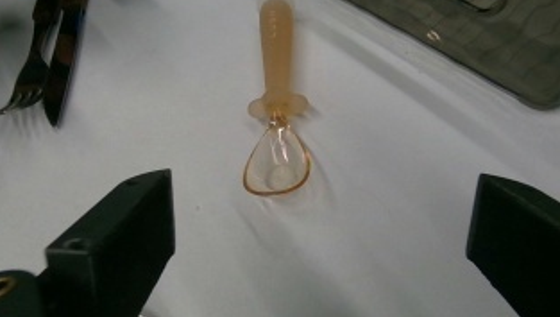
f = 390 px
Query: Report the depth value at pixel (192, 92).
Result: 20.7 cm
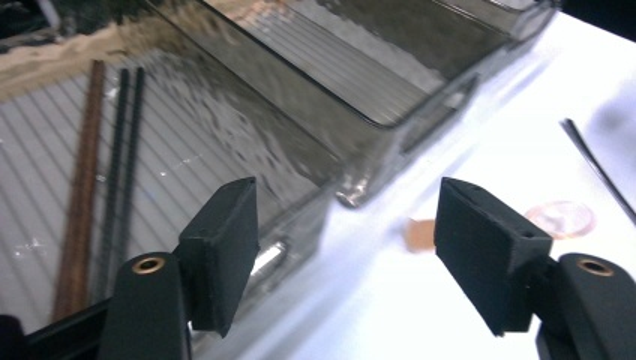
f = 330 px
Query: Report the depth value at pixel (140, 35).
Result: 24.8 cm
